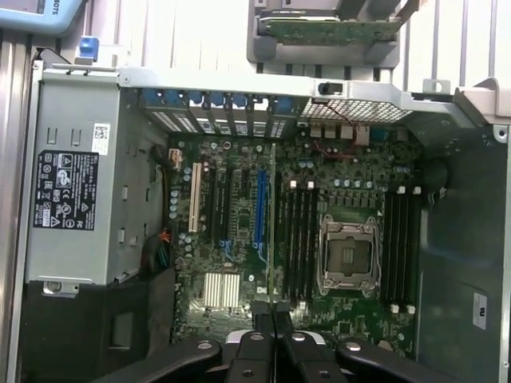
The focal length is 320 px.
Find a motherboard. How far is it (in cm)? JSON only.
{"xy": [338, 187], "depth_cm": 40.1}
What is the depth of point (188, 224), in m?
0.397
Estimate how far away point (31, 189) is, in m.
0.253
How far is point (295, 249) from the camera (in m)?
0.397
